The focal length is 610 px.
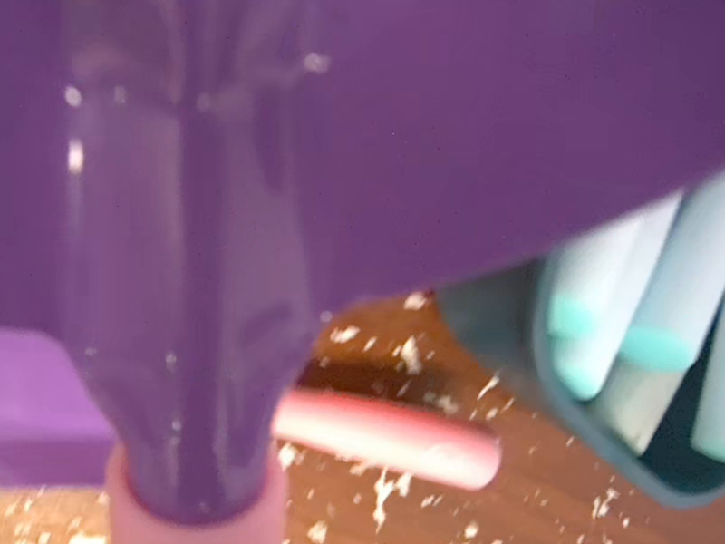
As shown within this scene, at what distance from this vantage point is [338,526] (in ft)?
0.92

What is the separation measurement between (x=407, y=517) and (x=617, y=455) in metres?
0.10

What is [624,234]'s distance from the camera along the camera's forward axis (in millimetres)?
250

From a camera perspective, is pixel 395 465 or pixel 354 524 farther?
pixel 354 524

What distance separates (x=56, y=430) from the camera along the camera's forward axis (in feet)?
0.63

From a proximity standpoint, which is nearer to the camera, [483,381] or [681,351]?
[681,351]

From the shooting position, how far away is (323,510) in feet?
0.89

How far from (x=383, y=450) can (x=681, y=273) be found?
0.12 m

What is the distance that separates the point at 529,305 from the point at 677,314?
70 mm

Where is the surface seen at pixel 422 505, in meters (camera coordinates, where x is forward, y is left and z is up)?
(0.309, -0.026, -0.106)

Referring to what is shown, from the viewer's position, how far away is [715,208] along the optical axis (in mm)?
276

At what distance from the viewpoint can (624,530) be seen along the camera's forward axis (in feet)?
1.35

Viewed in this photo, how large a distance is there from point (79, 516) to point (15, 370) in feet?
0.21

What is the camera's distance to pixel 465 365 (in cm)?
30.3

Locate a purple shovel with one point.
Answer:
(167, 27)

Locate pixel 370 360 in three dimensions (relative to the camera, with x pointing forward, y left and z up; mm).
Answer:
(270, -1, -36)

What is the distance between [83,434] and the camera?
7.83 inches
